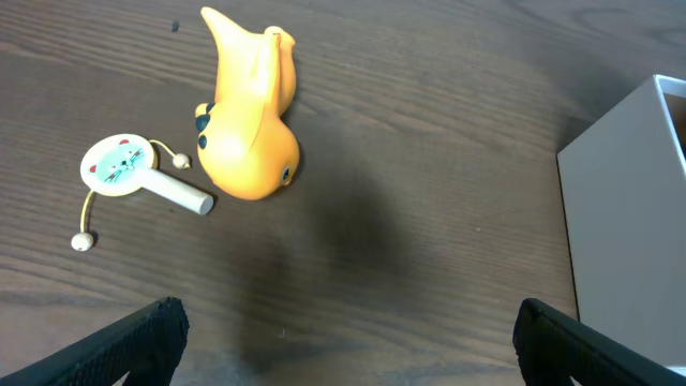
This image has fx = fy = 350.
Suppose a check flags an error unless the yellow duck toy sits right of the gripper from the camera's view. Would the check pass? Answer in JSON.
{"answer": "no"}
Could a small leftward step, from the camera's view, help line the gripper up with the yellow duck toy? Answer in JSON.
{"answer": "yes"}
